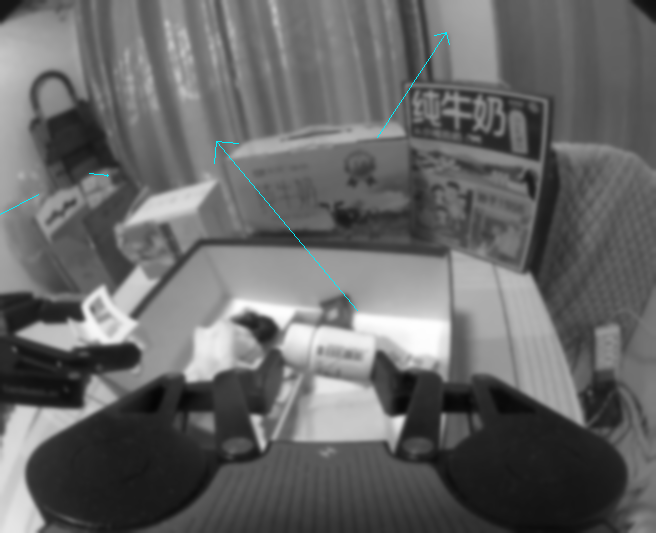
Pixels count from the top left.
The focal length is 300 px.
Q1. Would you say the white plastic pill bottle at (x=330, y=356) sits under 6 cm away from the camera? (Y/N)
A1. N

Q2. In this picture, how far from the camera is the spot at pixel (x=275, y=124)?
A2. Maybe 126.2 cm.

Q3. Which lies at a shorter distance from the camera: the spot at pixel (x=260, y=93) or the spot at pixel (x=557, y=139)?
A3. Closer: the spot at pixel (x=557, y=139)

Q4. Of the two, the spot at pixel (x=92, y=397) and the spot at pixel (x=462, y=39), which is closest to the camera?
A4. Pretty sure it's the spot at pixel (x=92, y=397).

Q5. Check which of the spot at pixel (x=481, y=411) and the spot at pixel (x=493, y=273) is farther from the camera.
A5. Looks like the spot at pixel (x=493, y=273).

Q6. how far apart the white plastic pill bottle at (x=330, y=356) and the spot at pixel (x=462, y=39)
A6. ~73.2 cm

